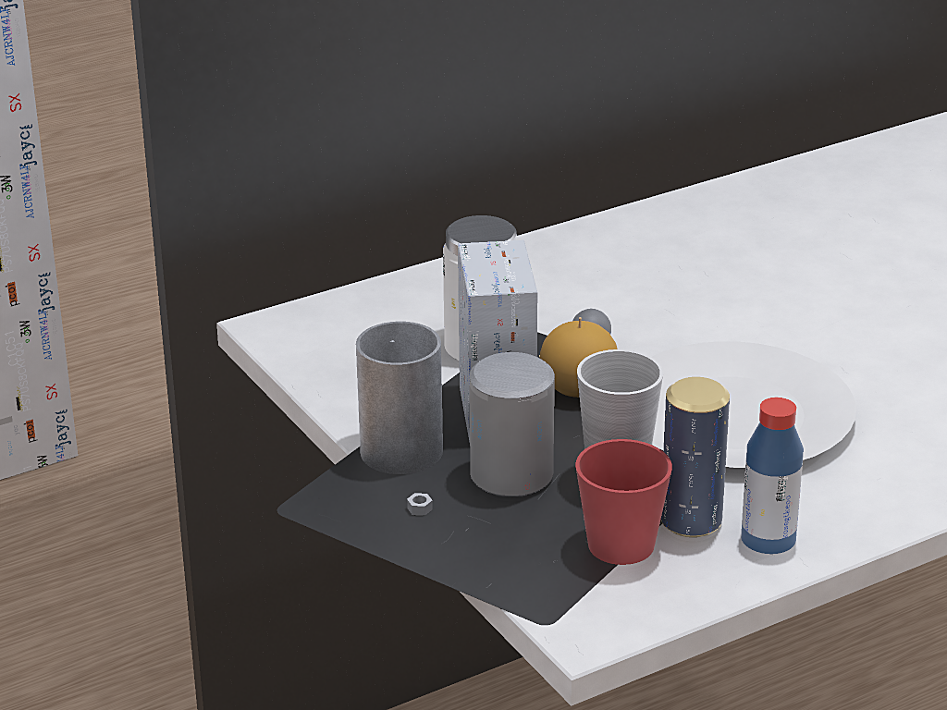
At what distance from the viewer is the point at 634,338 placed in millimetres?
2177

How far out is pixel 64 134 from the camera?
418.4 centimetres

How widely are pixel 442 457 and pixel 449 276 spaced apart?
192mm

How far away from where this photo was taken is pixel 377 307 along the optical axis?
2235mm

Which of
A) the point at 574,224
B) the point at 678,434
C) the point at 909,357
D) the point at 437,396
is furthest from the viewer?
the point at 574,224

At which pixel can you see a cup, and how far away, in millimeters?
(619, 396), 1878 millimeters

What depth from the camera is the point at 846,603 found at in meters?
2.92

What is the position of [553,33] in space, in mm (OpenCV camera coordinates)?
(87, -351, 2407)

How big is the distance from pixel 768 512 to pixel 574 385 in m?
0.28

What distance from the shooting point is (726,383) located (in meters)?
2.10

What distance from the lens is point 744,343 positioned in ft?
7.01

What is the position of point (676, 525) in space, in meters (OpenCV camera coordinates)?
(0.173, 0.146, 1.883)

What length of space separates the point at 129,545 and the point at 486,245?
47.04 inches

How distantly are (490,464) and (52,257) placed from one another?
1.30 m

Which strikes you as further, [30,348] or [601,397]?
[30,348]

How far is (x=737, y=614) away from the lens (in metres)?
1.80

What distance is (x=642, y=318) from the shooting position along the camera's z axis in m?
2.21

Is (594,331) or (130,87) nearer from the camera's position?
(594,331)
